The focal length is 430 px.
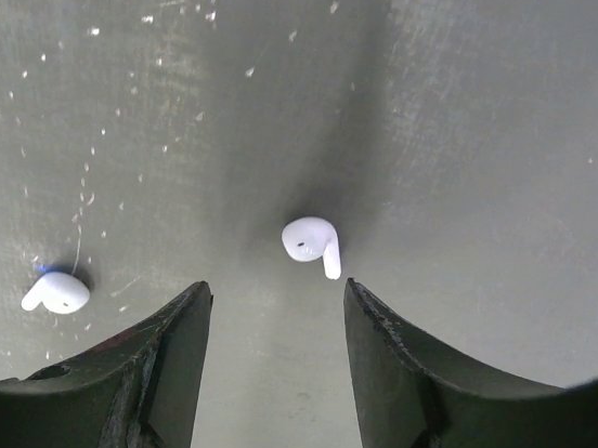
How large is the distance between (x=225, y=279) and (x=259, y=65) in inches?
3.38

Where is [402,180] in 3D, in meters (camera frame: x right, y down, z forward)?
(0.035, -0.015, 0.145)

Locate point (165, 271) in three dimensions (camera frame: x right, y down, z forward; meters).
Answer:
(-0.054, 0.019, 0.168)

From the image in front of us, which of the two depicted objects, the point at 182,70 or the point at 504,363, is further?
the point at 504,363

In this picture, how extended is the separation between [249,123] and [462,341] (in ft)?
0.457

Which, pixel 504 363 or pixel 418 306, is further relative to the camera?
pixel 504 363

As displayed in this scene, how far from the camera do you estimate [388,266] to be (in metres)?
0.168

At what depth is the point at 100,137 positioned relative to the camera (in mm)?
135

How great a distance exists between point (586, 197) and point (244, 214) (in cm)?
12.1

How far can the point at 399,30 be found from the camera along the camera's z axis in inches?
4.65

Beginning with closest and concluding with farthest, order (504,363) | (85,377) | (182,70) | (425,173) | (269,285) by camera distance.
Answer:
(85,377), (182,70), (425,173), (269,285), (504,363)

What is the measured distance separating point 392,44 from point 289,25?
0.029 m

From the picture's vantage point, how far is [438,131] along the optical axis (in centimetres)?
13.5

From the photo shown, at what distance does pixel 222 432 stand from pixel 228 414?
0.76 inches

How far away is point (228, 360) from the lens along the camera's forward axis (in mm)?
202

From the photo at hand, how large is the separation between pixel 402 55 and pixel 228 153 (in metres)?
0.060

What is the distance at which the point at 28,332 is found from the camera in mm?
189

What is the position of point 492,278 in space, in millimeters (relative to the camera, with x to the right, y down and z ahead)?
(78, 22, 172)

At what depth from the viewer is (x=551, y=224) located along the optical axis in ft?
0.516

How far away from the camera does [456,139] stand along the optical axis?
0.137 m

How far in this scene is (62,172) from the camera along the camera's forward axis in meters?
0.142

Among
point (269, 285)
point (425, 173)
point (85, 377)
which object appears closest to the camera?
point (85, 377)
